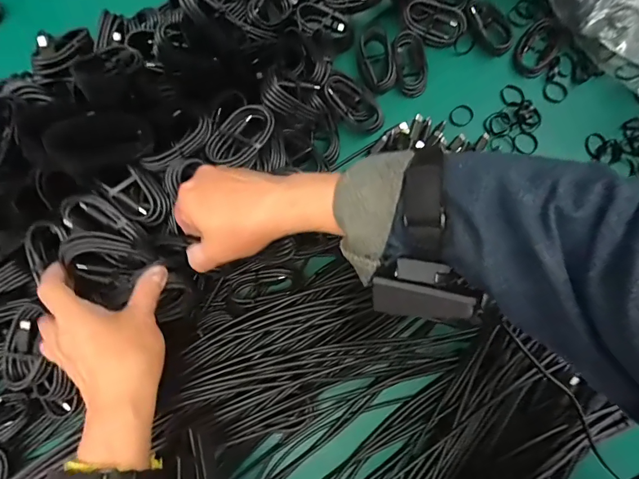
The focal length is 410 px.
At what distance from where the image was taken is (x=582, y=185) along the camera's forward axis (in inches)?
8.72

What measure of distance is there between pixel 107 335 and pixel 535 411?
0.365 meters

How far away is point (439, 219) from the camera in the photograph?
247 millimetres

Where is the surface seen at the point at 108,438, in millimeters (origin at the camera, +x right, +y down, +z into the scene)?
(-129, 122, 250)

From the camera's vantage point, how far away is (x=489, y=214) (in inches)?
9.23

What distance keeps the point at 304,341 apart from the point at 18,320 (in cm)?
24.7

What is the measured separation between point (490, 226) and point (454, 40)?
347 millimetres

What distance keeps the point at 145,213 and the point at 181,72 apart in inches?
6.11

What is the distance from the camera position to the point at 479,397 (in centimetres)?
35.7

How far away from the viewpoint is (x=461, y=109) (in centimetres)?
47.7

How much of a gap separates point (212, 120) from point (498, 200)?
26.8 centimetres

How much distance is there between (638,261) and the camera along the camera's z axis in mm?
189

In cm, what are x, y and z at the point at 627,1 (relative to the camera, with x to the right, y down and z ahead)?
(33.9, -26.2, 45.1)

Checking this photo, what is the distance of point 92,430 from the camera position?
258 millimetres

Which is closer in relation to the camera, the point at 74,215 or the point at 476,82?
the point at 74,215

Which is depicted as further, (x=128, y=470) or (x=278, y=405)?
(x=278, y=405)

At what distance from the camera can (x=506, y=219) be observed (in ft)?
0.755

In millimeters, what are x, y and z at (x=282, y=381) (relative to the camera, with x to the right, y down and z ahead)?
(-31, 120, 345)

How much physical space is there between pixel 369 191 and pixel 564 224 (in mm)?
110

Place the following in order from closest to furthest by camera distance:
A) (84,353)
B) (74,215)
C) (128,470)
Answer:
(128,470), (84,353), (74,215)

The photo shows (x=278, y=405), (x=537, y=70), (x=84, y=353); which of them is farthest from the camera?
(x=537, y=70)

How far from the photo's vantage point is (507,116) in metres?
0.470
